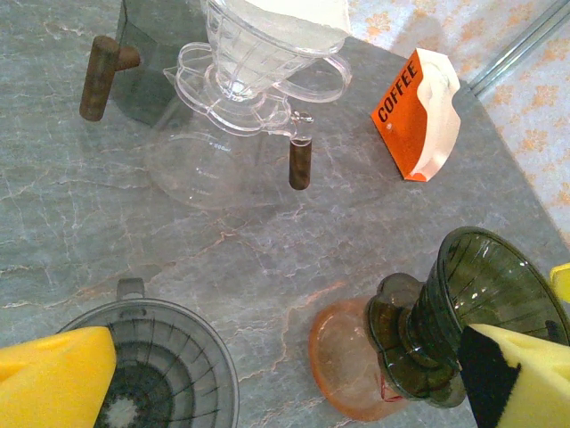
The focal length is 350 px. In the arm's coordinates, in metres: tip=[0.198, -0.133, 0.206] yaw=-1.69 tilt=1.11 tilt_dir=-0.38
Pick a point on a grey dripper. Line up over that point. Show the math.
Grey dripper: at (169, 366)
Spot straight below the gripper: (164, 405)
Gap right in the picture ≈ -0.004 m
Gap up in the picture ≈ 0.021 m
Picture right, in the arm's axes = (cos(yaw), sin(yaw)) = (cos(-1.69), sin(-1.69)) = (-0.119, -0.993)
Picture up, in the arm's axes = (-sin(yaw), cos(yaw)) = (0.993, -0.119)
Move = gap right × picture right + gap up × picture up = -0.004 × (-0.119, -0.993) + 0.021 × (0.993, -0.119) = (0.021, 0.001) m
Target = tip + move = (0.198, -0.133) + (0.021, 0.001) = (0.219, -0.132) m
Distance to move = √(0.021² + 0.001²) = 0.021 m
Lined up to begin with (within 0.02 m)? 0.021 ≥ 0.02, so no
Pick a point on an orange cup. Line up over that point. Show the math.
Orange cup: at (343, 361)
Spot straight below the gripper: (164, 405)
Gap right in the picture ≈ 0.158 m
Gap up in the picture ≈ 0.047 m
Picture right, in the arm's axes = (cos(yaw), sin(yaw)) = (cos(-1.69), sin(-1.69)) = (-0.119, -0.993)
Picture up, in the arm's axes = (-sin(yaw), cos(yaw)) = (0.993, -0.119)
Move = gap right × picture right + gap up × picture up = 0.158 × (-0.119, -0.993) + 0.047 × (0.993, -0.119) = (0.028, -0.162) m
Target = tip + move = (0.198, -0.133) + (0.028, -0.162) = (0.226, -0.295) m
Distance to move = √(0.028² + (-0.162)²) = 0.164 m
Lined up to begin with (within 0.02 m)? 0.164 ≥ 0.02, so no
